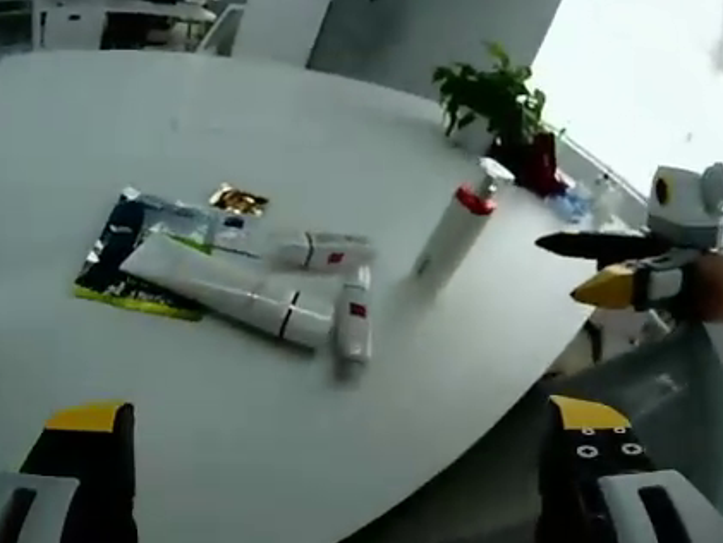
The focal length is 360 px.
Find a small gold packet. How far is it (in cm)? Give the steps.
Location: (237, 198)
Edges: (215, 194), (263, 210)
Apparent size = sqrt((263 - 215)^2 + (210 - 194)^2) = 51 px
Actual size ≈ 6.3 cm
Distance from the camera = focal length * actual size / apparent size = 360 * 6.3 / 51 = 44.5 cm
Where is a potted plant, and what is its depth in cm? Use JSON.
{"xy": [502, 103], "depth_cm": 92.7}
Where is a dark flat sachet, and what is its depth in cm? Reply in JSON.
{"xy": [112, 258], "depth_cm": 28.9}
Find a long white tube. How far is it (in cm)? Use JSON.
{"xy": [230, 294], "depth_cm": 28.7}
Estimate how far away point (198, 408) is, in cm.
22.2
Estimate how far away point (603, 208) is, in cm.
119.1
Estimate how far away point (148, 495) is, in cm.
15.9
